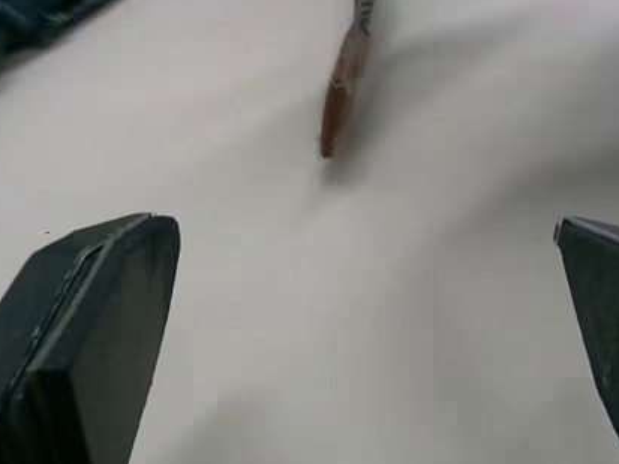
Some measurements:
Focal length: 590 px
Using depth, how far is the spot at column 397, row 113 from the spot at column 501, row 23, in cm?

7.4 cm

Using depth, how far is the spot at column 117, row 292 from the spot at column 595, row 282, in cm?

6.8 cm

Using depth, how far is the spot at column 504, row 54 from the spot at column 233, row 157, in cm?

10.9 cm

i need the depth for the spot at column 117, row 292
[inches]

2.8 in

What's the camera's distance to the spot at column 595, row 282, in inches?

3.5 in

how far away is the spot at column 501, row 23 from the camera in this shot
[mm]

228 mm

